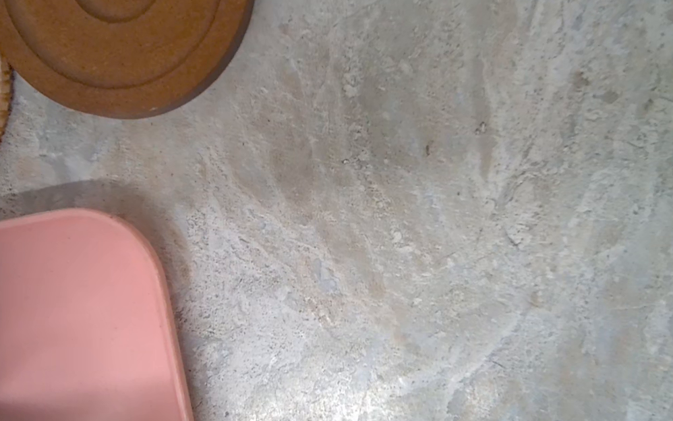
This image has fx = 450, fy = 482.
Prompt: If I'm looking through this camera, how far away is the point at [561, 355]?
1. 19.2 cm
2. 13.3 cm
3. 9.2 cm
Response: 1.

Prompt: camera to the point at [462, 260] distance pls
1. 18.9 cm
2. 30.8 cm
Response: 1.

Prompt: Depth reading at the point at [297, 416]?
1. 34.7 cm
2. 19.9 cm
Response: 2.

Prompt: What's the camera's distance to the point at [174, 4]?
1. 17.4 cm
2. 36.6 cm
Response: 1.

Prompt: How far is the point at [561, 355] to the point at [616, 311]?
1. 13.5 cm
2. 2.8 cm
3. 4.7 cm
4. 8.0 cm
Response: 2.

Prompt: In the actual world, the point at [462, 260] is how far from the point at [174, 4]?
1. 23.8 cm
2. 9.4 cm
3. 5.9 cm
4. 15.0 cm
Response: 4.

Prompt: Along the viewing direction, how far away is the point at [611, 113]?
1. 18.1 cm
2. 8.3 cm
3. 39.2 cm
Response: 1.

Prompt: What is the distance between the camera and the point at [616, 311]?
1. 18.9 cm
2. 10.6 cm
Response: 1.

